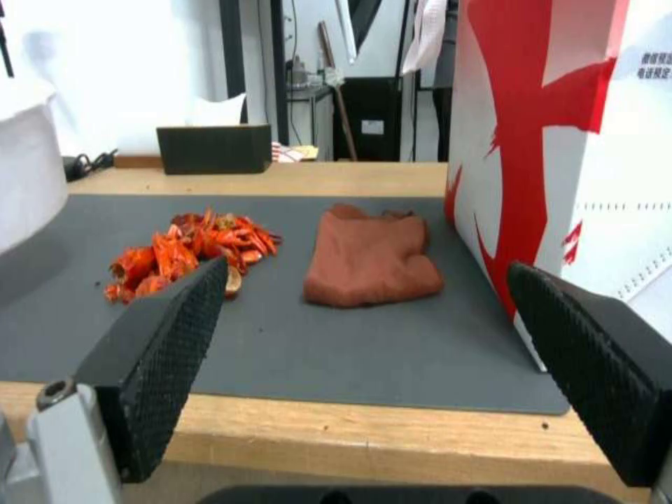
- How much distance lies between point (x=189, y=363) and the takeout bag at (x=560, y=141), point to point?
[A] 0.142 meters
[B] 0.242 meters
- B
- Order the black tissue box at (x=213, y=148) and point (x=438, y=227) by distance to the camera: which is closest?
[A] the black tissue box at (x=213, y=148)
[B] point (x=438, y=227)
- B
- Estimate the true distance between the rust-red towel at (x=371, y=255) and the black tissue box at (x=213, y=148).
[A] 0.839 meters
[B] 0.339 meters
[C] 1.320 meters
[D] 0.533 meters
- D
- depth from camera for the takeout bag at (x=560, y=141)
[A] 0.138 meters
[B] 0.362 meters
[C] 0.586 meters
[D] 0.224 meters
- D
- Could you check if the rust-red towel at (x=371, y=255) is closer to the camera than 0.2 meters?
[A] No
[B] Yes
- A
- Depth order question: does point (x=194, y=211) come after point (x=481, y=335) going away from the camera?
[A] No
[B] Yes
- B
